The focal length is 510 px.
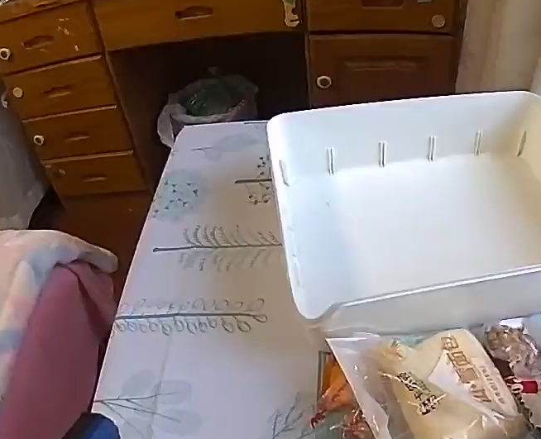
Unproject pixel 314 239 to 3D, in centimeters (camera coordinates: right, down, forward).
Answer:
(4.5, 2.0, 52.3)

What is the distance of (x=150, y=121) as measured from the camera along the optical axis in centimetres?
146.0

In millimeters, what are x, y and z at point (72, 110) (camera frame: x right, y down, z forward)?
(-548, -307, 1312)

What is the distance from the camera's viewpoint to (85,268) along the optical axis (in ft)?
2.581

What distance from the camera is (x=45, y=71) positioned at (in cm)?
122.1

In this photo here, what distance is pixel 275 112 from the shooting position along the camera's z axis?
5.339ft

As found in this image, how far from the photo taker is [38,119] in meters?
1.333

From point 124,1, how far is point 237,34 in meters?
0.280

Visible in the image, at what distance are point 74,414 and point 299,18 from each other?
2.993 feet

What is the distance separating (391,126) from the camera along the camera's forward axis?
1.807ft

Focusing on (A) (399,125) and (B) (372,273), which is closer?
(B) (372,273)

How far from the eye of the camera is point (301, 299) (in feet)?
1.277

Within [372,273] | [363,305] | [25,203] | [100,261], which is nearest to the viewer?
[363,305]

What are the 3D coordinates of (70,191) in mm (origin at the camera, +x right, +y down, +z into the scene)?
(-637, -100, 1537)

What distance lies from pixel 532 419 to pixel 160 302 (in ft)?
1.166

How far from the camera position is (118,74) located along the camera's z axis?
1.252 meters

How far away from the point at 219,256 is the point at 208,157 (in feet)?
0.553

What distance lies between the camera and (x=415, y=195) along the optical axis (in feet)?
1.809

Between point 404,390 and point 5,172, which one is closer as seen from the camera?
point 404,390

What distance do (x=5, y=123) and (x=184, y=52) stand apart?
0.606m

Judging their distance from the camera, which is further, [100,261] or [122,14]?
[122,14]

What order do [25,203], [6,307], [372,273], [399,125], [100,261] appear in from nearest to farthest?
[372,273], [399,125], [6,307], [100,261], [25,203]

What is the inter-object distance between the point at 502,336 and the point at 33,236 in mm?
674
